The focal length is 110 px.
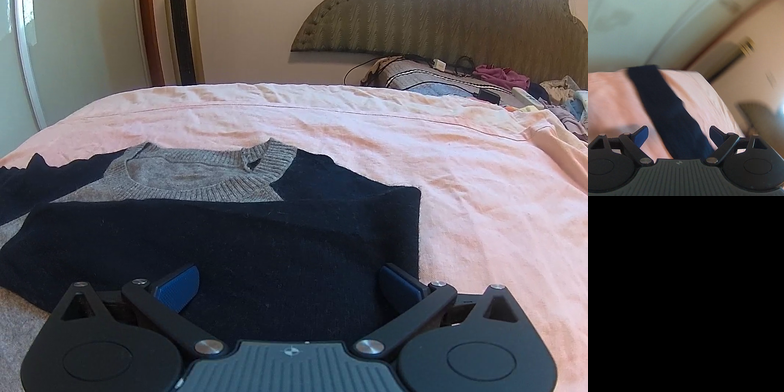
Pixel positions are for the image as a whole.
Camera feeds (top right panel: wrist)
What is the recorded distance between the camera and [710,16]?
659 mm

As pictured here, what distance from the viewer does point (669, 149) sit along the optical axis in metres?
0.175

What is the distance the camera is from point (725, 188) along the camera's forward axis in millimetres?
37

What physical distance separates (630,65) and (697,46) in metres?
0.744

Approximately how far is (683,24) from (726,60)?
626 mm

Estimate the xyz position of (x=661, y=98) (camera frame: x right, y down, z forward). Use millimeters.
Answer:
(-51, 1, 232)

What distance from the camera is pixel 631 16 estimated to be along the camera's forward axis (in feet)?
0.962

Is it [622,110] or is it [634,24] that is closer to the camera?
[622,110]

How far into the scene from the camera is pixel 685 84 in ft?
1.119

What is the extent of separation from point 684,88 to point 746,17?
1.337m

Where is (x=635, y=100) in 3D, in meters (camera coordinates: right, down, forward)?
(-0.087, 0.004, 0.182)

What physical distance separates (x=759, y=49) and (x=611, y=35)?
137.0 centimetres

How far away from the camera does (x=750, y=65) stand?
1091 mm

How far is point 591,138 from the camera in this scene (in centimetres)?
9.4

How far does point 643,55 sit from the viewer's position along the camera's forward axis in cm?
57.3

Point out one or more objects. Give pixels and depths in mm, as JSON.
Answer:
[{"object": "navy sleeve", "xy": [668, 108], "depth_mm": 230}, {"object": "pink sheet", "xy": [597, 102], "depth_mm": 124}]

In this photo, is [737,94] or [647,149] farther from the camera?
[737,94]

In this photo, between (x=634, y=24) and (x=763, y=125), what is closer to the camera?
(x=634, y=24)
